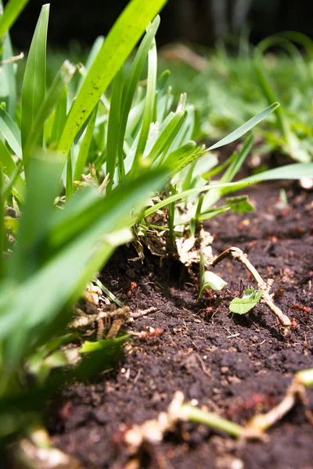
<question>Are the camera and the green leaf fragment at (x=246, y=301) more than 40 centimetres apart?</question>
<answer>Nope.</answer>
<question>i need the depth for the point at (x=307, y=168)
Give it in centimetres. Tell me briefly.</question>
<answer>23.8 centimetres or so.</answer>
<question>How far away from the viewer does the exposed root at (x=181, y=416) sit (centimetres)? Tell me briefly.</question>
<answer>About 17.7 centimetres from the camera.</answer>
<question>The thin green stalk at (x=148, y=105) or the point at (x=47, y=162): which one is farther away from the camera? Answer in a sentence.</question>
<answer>It's the thin green stalk at (x=148, y=105).</answer>
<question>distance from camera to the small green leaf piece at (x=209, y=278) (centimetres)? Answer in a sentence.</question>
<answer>It's about 22.7 centimetres away.</answer>
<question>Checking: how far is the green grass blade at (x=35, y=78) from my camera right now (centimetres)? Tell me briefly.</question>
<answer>Around 23.7 centimetres.</answer>
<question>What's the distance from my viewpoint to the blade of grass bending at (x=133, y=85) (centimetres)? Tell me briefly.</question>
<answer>About 23.2 centimetres.</answer>
